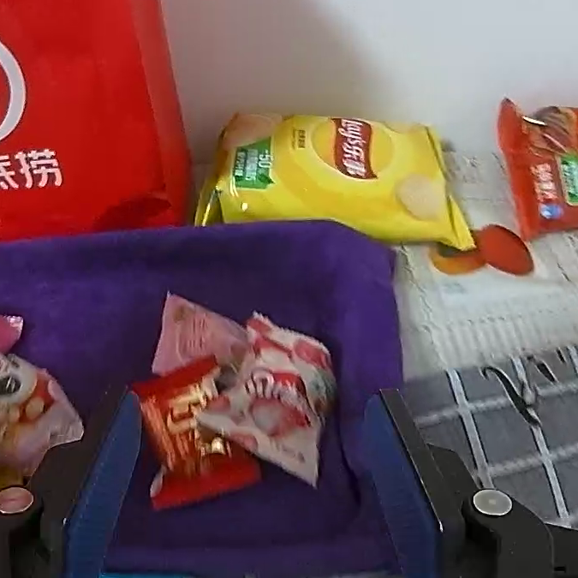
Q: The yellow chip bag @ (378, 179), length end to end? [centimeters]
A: 17
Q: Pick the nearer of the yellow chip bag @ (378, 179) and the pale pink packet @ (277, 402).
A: pale pink packet
